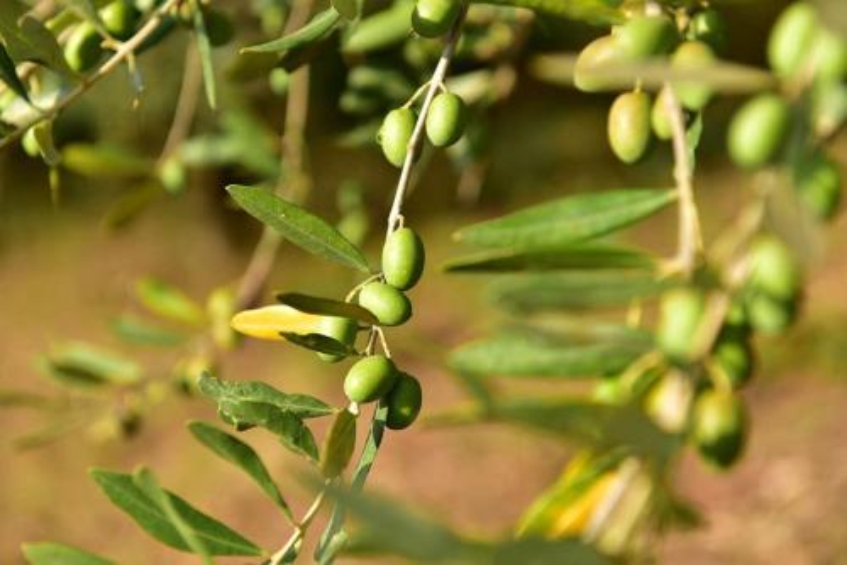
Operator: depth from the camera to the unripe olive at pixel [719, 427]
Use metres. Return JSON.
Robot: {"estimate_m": 0.50}
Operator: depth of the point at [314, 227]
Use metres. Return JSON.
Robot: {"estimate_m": 0.48}
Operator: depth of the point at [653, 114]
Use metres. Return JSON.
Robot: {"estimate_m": 0.51}
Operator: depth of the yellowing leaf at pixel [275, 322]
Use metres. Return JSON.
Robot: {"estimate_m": 0.48}
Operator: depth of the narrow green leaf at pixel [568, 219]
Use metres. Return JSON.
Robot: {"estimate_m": 0.53}
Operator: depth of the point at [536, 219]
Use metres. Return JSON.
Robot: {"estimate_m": 0.52}
